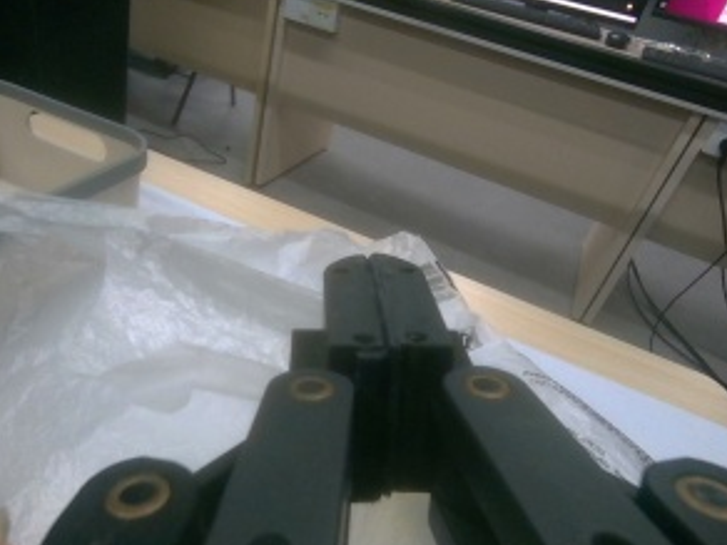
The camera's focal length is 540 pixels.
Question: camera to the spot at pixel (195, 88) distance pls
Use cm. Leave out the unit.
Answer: 261.6

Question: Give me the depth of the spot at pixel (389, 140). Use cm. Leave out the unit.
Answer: 171.2

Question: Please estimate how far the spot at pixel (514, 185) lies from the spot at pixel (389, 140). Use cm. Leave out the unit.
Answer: 40.2

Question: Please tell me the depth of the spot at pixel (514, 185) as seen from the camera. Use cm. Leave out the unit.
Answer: 164.0

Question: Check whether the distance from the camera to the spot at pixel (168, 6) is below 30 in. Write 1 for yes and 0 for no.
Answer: 0

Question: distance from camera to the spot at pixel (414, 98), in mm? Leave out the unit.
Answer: 1615

